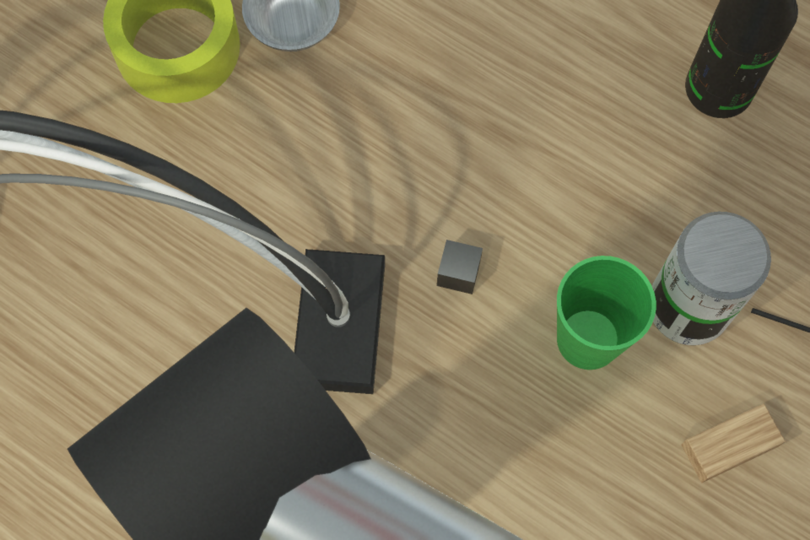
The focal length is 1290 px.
what is distance of the cup at <602, 310> to the camera
In meters, please. No need to be exact. Tell me briefly.

1.00 meters, roughly.

how far is the surface at <387, 106> from the cup at <602, 310> in real life
In meters, please. No need to be exact. Tell me briefly.

~0.25 meters

camera distance: the surface at <210, 406> less than the cube at <459, 267>? Write 1 for yes and 0 for no.

1

Could you work out the distance between the block at <732, 443> and the surface at <295, 22>? In meters, please. No need to be exact. Tell me briefly.

They're about 0.50 meters apart.

Tell me the distance between the camera and the block at <732, 443>. In meters, please. No need to be exact. Tell me briefly.

Depth: 0.96 meters.

